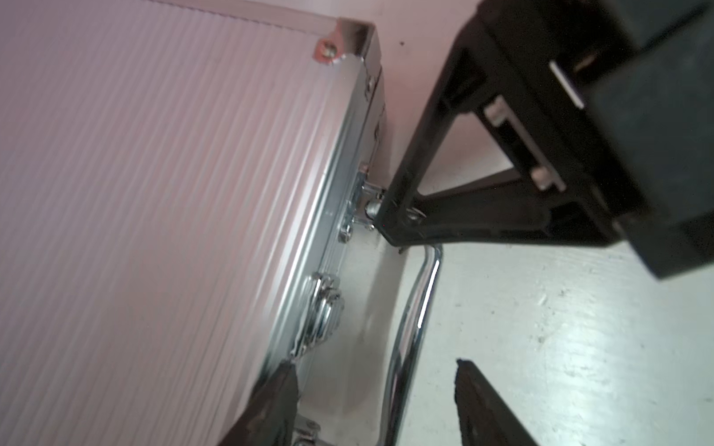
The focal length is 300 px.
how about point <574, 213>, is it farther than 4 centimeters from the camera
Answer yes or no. Yes
